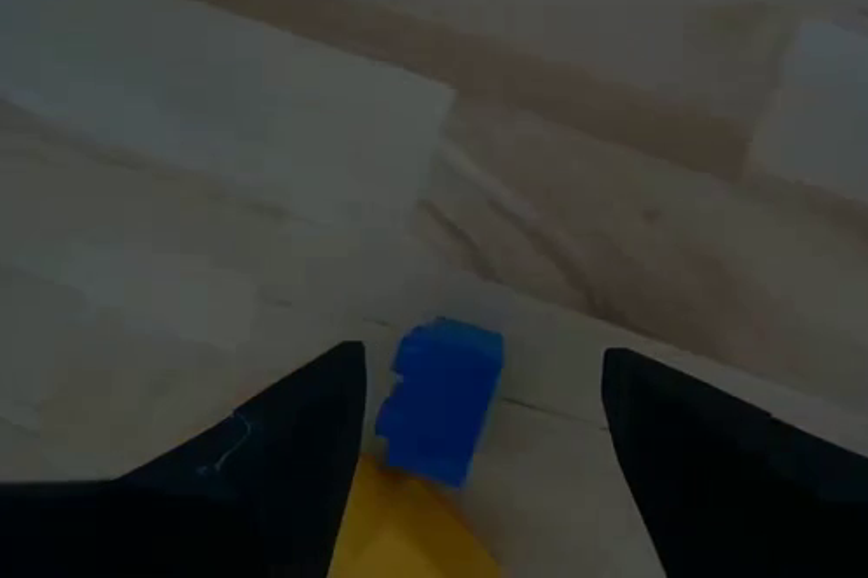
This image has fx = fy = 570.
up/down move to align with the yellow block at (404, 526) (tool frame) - down: 0.053 m
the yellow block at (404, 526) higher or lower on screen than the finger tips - lower
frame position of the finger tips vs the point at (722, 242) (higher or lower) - lower
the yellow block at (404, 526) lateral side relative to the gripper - left
